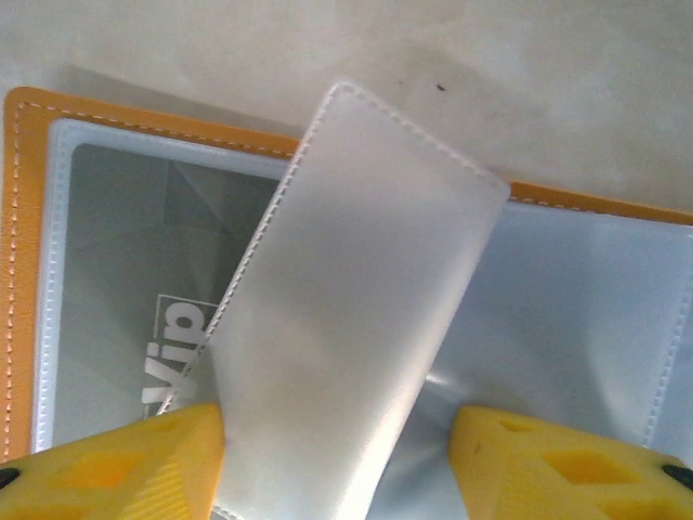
The distance from the camera to point <558, 376> is 8.4 centimeters.
The Euclidean distance from point <270, 296> to point <558, 376> measures 5.9 centimeters.
Point <270, 296> has a depth from the camera of 8.2 centimeters.
Of point <240, 118> and point <87, 484>, the one sitting further away is point <240, 118>.
